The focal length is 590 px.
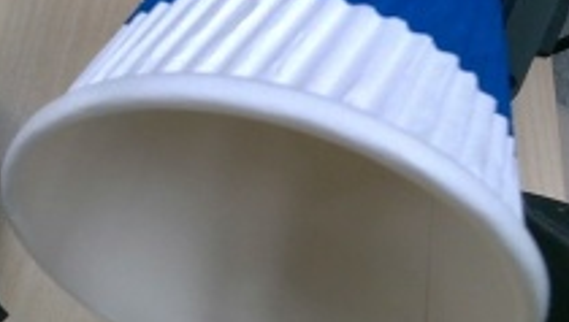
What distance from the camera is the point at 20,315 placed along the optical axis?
170 millimetres

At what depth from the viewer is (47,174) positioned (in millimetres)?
84

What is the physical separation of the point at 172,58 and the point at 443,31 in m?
0.034

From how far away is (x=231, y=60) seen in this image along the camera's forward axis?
0.063 meters

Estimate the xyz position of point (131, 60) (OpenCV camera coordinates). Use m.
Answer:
(-0.018, -0.012, 0.067)

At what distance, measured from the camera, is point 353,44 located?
0.067m

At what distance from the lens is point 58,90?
0.689 ft

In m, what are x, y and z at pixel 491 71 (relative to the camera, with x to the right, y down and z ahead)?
(0.026, -0.011, 0.082)

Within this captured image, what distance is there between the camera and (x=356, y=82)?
0.063 m

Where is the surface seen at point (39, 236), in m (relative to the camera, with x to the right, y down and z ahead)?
(-0.040, 0.012, 0.090)

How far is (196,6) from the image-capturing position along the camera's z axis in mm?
73

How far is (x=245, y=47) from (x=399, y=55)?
0.69 inches

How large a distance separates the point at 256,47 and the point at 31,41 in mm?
183

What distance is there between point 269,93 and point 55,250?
0.183 ft

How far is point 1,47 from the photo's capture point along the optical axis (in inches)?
8.34

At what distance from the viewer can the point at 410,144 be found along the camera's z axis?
0.061 meters
